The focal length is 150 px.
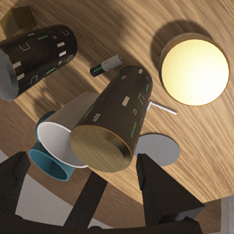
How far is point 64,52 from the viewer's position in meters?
0.174

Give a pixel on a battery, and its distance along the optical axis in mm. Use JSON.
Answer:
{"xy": [106, 65], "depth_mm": 195}

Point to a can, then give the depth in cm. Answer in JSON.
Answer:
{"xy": [113, 122], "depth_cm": 10.6}

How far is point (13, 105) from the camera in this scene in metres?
1.770

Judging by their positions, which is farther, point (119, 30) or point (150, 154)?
point (150, 154)

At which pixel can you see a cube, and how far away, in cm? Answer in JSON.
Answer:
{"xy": [17, 21], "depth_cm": 16.1}

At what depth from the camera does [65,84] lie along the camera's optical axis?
255mm

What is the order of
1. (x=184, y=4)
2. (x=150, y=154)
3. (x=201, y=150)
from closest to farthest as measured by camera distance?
(x=184, y=4)
(x=201, y=150)
(x=150, y=154)

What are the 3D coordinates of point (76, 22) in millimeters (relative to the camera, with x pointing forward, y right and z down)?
(181, -55, -133)

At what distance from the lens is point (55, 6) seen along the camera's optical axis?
17.1 cm

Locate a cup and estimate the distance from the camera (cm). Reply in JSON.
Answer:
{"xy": [66, 121], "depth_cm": 17.2}

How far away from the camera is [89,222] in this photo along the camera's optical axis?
50.68 inches

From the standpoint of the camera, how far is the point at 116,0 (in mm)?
150

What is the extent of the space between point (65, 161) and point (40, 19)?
0.759 ft

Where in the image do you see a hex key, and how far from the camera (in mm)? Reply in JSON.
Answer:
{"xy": [160, 106], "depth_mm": 220}

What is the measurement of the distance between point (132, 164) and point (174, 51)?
0.261 m

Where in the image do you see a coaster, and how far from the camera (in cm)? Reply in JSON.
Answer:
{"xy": [158, 148], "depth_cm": 27.2}

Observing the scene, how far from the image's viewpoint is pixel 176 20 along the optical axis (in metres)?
0.145

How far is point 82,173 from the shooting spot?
2235 mm

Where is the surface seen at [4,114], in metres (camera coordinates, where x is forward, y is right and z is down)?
(2.041, -1.838, -0.036)

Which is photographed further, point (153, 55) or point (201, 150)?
point (201, 150)

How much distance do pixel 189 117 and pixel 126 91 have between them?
0.133 m

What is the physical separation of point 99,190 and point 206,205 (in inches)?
67.19
